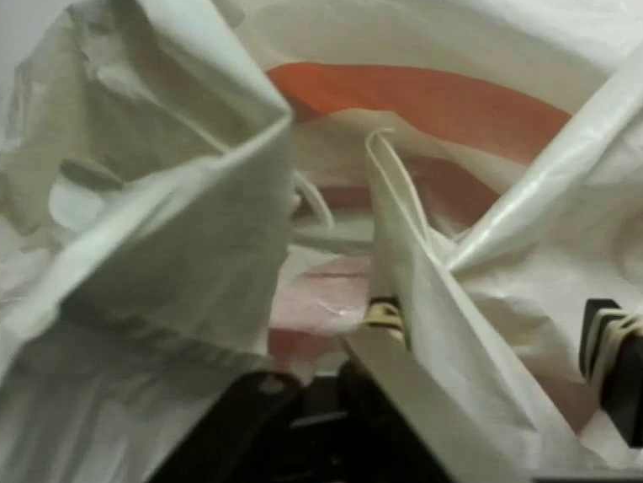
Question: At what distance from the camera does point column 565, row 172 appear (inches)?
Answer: 6.2 in

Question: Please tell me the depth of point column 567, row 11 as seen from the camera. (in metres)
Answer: 0.169 m

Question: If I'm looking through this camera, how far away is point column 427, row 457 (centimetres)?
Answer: 8.7 cm

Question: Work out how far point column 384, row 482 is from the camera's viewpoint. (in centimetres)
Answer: 10.5 cm

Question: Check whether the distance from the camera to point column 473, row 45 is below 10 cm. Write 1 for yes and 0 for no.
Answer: 0

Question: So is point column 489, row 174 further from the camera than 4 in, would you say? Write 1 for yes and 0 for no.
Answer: 1

